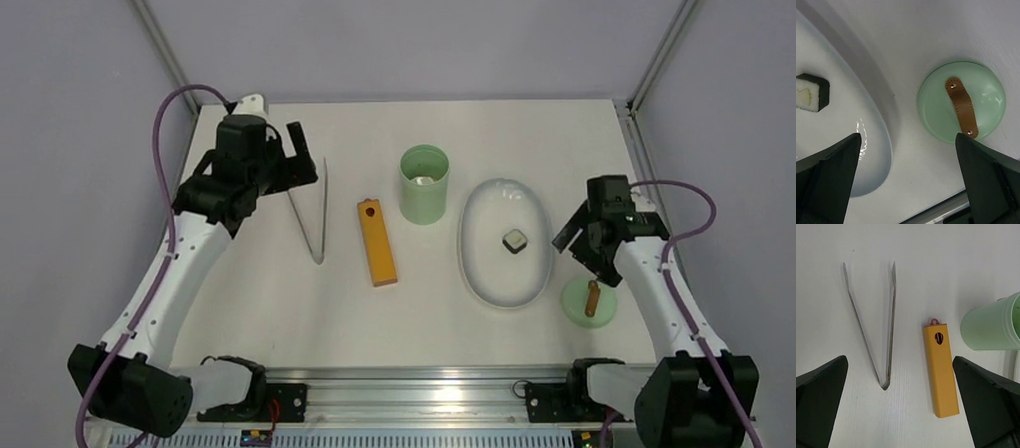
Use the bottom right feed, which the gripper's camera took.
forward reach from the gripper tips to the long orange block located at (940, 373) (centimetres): 11.4
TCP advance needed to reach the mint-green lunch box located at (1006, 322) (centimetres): 13.3
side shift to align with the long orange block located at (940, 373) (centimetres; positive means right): 8.0
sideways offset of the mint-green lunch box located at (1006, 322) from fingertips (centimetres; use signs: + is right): 17.1
